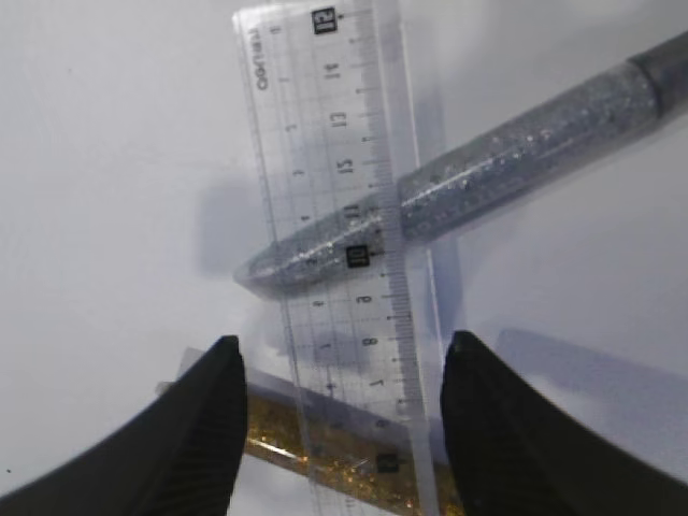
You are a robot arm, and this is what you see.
[request] Taking x as the pixel column, increasing rightward, which object would argmin over x return: the gold glue pen @ (306,443) or the silver glitter glue pen @ (505,156)?
[reply] the gold glue pen
[request] Which is nearer the right edge of the frame, the gold glue pen @ (306,443) or the silver glitter glue pen @ (505,156)?
[reply] the silver glitter glue pen
